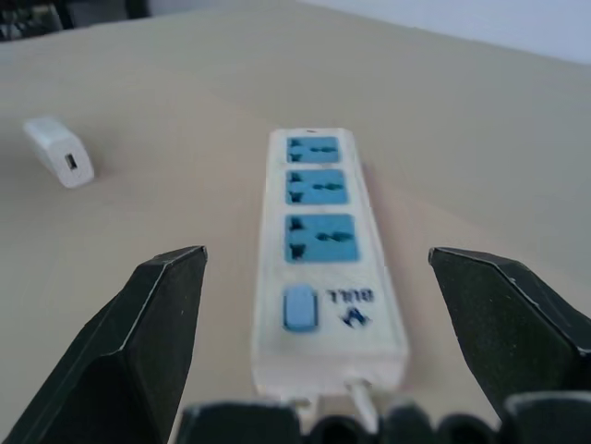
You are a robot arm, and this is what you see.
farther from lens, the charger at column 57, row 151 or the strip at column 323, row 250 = the charger
